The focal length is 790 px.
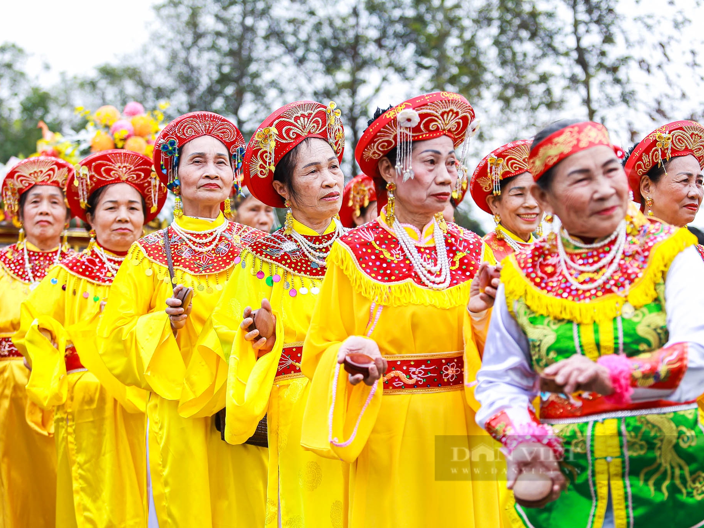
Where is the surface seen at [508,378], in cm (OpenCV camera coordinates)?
(48, 35, 242)

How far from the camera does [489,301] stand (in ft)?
9.34

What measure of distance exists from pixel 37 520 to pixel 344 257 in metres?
3.88

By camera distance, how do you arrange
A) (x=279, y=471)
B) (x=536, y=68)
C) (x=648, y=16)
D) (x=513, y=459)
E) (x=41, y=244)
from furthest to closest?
(x=536, y=68) → (x=648, y=16) → (x=41, y=244) → (x=279, y=471) → (x=513, y=459)

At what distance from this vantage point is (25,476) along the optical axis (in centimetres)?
575

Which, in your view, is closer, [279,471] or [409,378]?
[409,378]

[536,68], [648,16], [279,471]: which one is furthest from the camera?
[536,68]

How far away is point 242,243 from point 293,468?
141 centimetres

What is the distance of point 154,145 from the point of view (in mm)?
4911

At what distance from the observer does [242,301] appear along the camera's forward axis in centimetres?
400

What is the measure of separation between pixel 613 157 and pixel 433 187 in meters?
1.00

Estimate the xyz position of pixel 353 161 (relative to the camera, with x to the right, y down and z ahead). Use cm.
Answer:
(3, -217, 1677)

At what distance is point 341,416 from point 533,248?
1.00 m

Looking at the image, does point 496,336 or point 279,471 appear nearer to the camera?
point 496,336

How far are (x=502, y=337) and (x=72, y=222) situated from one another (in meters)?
6.46

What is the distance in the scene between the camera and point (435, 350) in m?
3.11

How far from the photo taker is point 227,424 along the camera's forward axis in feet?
12.3

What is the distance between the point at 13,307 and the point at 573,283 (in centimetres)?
476

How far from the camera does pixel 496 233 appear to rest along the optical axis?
5.31 m

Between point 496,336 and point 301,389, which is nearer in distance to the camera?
point 496,336

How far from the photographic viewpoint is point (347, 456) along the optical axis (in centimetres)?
294

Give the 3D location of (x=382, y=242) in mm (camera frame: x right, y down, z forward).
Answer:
(123, -88, 3229)

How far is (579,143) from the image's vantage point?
229cm
